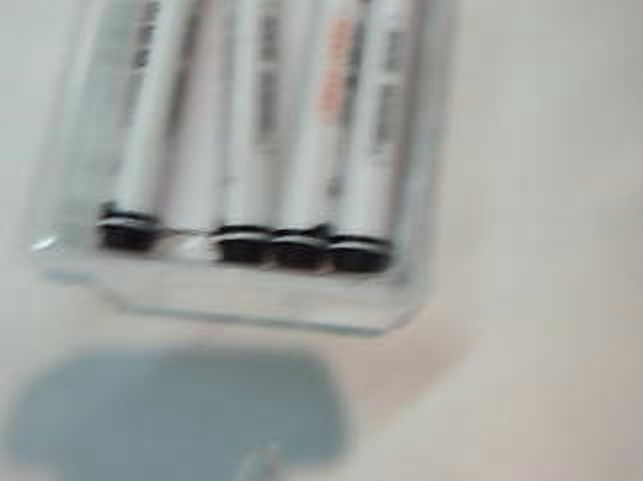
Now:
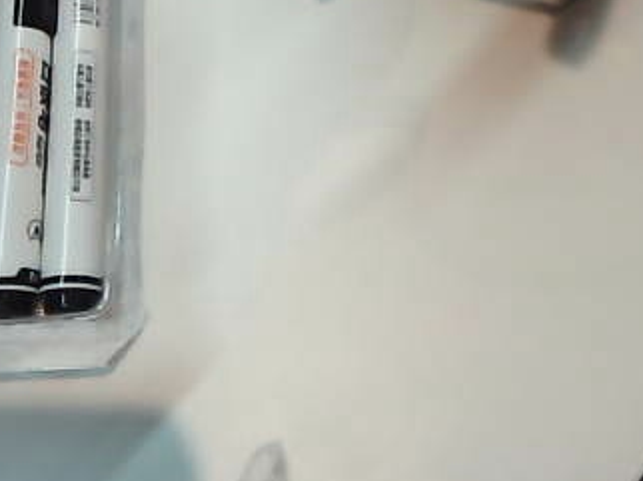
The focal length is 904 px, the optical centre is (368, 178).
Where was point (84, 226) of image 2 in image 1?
[379, 189]
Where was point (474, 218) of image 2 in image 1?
out of view
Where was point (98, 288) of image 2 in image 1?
[386, 252]
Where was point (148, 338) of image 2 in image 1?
[424, 309]
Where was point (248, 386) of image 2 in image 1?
[517, 374]
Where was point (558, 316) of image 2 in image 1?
out of view
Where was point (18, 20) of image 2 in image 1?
out of view
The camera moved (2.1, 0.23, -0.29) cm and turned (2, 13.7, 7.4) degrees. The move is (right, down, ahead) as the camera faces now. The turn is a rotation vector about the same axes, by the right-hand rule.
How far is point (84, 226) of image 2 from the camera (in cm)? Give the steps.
In image 1: (379, 189)
Lens distortion: small
With the camera's turn undone = (379, 189) rotated by (-2, -13.7, -7.4) degrees = (163, 234)
Parallax in x = 163 - 84 = 79 px
Pixels from centre = 163 - 368 = -205 px
Depth = (focal length * move right - pixels from centre * move ahead) / parallax = (904 * 2.1 - (-205) * (-0.29)) / 79 = (1898.4 - 59.45) / 79 = 1838.95 / 79 = 23.3 cm
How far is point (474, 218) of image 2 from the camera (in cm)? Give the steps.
In image 1: out of view, so can't triangulate
Depth by eye ≈ 27.2 cm
